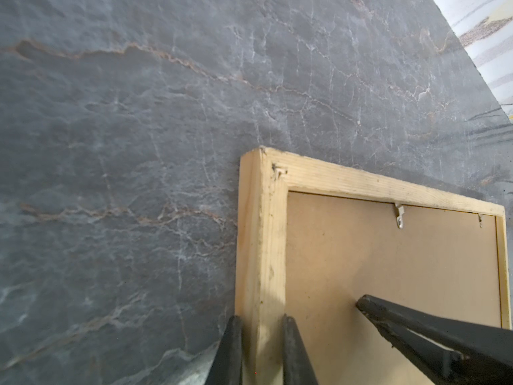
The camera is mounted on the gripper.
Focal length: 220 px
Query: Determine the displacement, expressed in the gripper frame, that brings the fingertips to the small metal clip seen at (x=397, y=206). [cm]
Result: right: 10.3 cm, up: 0.8 cm and forward: 8.6 cm
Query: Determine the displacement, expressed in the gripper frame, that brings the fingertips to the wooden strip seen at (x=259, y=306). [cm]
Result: left: 0.1 cm, up: 1.3 cm and back: 0.0 cm
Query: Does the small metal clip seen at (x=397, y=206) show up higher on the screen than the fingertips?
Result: yes
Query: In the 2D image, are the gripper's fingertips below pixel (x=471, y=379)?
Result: no
